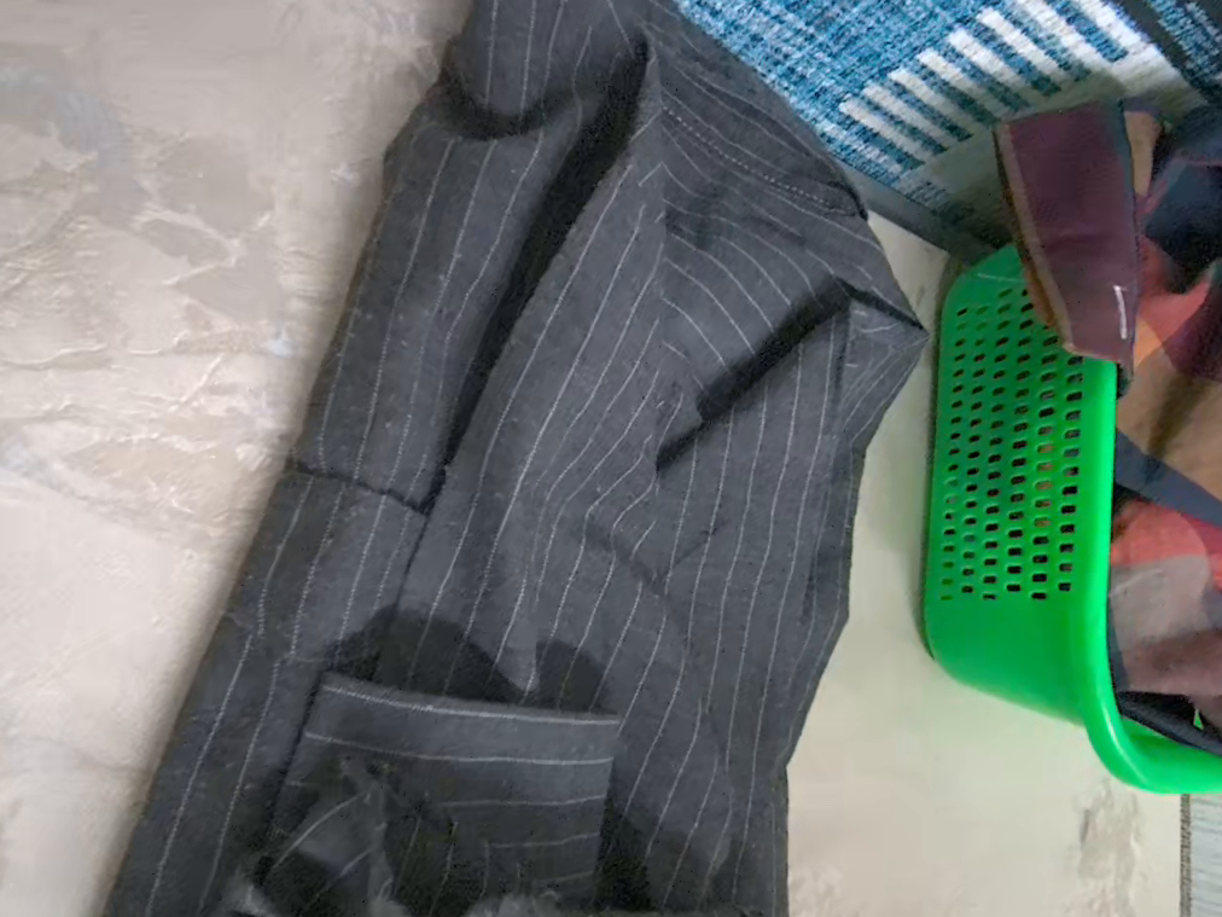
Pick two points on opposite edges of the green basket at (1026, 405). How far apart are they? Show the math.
Physical size ≈ 21.9 cm
Opposite edges: (945, 301), (1120, 778)
Apparent size = √((1120 − 945)² + (778 − 301)²) = 508 px
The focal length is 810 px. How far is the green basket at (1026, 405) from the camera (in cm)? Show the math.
Depth = focal length × physical size ÷ apparent size = 810 × 21.9 ÷ 508 = 34.9 cm
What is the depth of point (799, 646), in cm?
32.7
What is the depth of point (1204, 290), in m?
0.335
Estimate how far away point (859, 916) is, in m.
0.366
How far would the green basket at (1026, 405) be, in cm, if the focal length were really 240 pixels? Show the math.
Depth = focal length × physical size ÷ apparent size = 240 × 21.9 ÷ 508 = 10.3 cm
